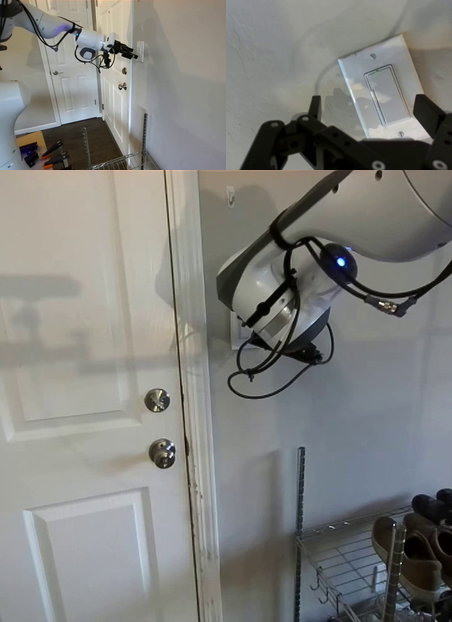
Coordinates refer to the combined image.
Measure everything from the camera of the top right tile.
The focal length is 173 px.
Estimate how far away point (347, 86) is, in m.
0.211
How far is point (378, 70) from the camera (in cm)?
19.8
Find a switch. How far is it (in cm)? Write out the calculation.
Pixel: (388, 94)
Endpoints: (377, 69), (396, 121)
Span in pixels = sqrt((396 - 377)^2 + (121 - 69)^2) = 55 px
Actual span ≈ 6.4 cm
Depth = focal length * actual span / span in pixels = 173 * 6.4 / 55 = 20.1 cm
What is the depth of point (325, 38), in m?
0.213
